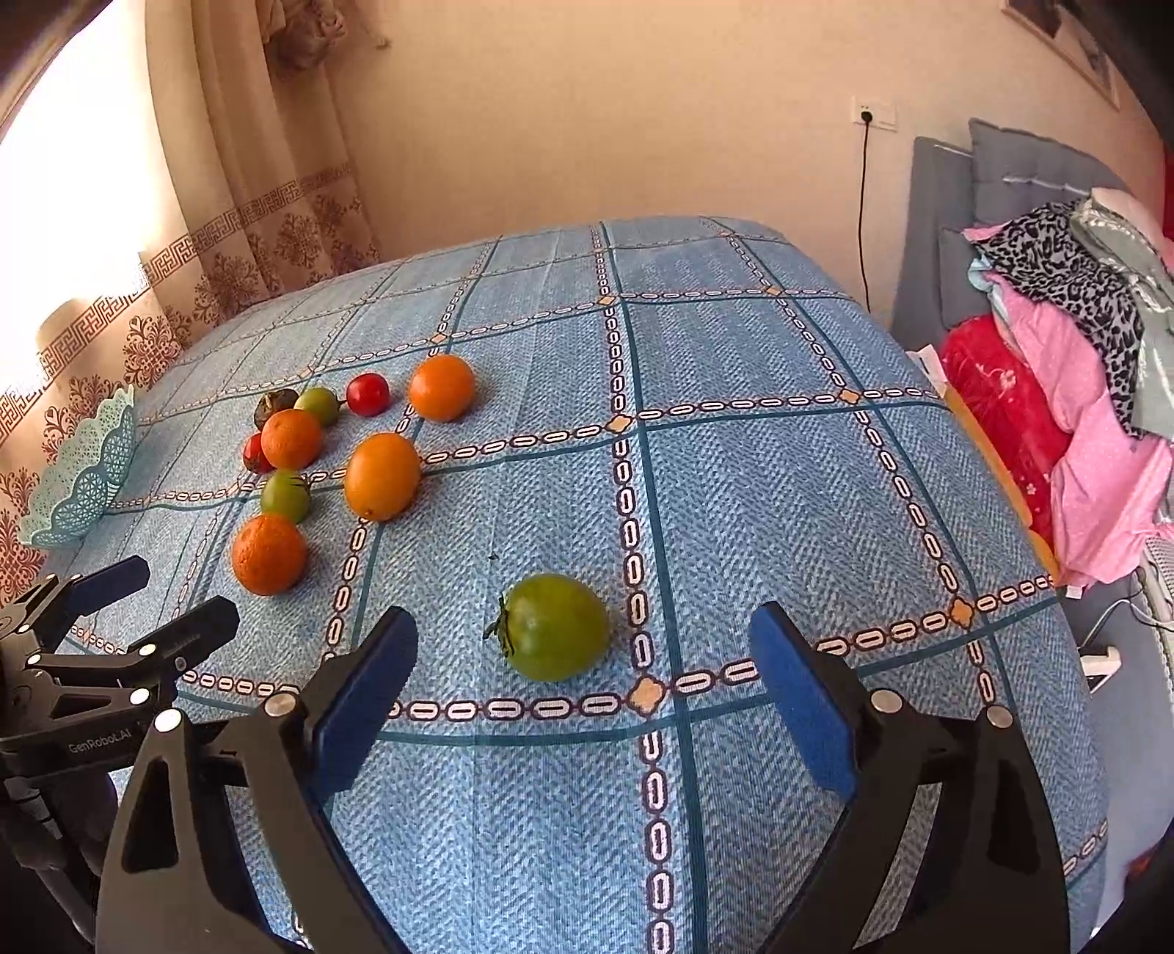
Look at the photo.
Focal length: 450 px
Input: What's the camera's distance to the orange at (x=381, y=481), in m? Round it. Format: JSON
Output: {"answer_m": 0.19}
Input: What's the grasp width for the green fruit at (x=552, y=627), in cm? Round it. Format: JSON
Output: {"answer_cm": 3}
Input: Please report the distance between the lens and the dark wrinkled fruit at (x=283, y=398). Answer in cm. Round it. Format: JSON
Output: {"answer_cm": 27}
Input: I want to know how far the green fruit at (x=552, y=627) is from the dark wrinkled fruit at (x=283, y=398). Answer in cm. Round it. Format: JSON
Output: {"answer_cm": 27}
